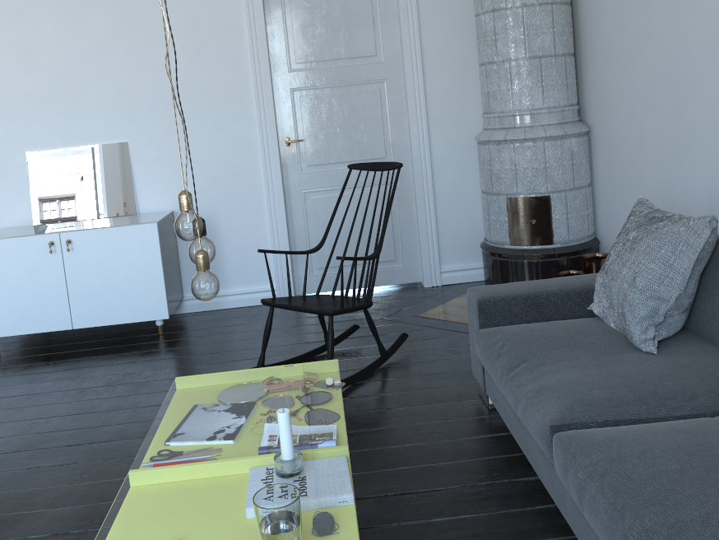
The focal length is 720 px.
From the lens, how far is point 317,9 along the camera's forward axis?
482 centimetres

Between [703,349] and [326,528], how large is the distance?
862 cm

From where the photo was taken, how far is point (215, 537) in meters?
9.48

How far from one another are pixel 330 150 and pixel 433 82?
2.81 feet

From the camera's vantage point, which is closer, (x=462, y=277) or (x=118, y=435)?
(x=118, y=435)

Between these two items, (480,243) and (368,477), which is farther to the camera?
(480,243)

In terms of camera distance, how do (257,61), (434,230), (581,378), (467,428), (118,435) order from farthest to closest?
1. (434,230)
2. (257,61)
3. (118,435)
4. (467,428)
5. (581,378)

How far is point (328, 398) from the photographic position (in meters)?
10.2

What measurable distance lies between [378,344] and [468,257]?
167cm

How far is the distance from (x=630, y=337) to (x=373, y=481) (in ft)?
3.39

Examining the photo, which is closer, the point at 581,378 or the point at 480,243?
the point at 581,378

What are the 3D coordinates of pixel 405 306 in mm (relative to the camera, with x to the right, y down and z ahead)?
(296, 232, 4790)

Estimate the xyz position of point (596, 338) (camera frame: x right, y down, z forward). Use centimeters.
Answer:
(87, 25, 273)

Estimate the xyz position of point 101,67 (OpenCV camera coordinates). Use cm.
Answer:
(-175, -137, 475)

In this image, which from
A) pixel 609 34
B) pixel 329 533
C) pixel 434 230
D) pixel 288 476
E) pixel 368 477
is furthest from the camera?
pixel 329 533

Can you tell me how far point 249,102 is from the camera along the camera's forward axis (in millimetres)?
4872

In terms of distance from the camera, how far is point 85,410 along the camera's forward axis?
3.57m

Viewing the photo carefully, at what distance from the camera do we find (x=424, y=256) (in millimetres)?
5162

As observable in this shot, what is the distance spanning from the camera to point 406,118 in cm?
502

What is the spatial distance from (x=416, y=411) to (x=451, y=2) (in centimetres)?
294

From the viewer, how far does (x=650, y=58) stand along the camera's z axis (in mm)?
3642

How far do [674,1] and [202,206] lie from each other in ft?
10.4

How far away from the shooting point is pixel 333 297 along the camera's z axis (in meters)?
3.85
